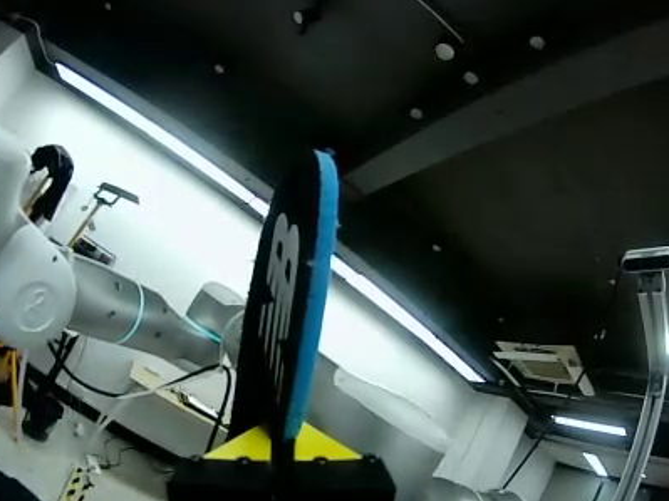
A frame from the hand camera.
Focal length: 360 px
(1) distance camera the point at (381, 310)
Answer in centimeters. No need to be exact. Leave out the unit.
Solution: 392
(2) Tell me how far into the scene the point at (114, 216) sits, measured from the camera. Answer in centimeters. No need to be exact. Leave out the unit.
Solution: 269
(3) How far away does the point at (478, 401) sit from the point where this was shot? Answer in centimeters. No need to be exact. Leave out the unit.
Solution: 478
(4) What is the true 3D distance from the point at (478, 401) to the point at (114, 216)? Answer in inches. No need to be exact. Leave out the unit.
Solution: 211
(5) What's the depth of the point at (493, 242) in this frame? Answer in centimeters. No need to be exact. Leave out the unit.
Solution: 330
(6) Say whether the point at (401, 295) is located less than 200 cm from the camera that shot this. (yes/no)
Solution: No
